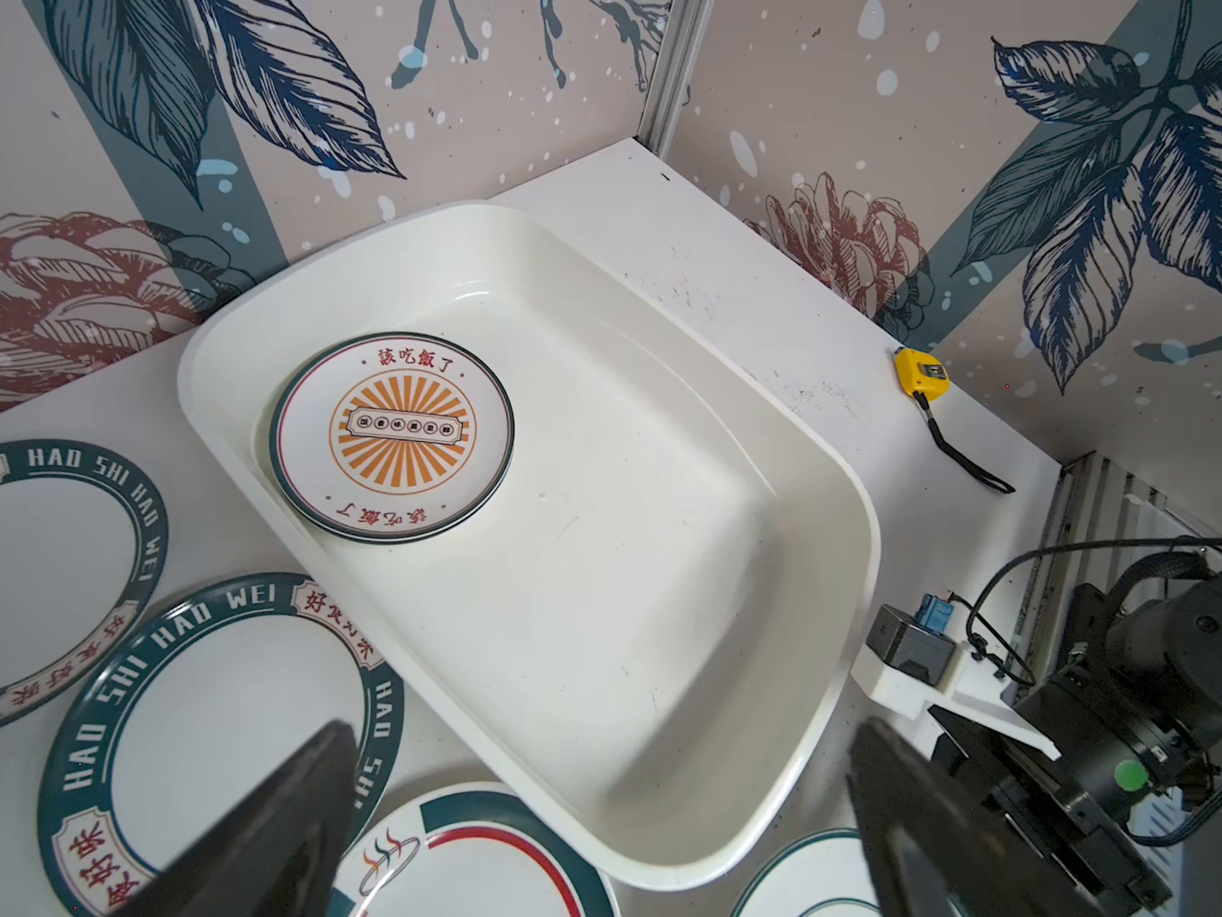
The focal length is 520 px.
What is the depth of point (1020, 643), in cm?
48.0
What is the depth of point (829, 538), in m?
0.43
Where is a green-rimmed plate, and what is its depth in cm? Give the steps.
Pixel: (22, 533)
Edge pixels: (20, 441), (20, 715)
Apparent size = 715 - 441 = 274 px
Actual size ≈ 17.3 cm
Distance from the camera = focal length · actual size / apparent size = 520 · 17.3 / 274 = 32.8 cm
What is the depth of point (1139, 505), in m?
0.61
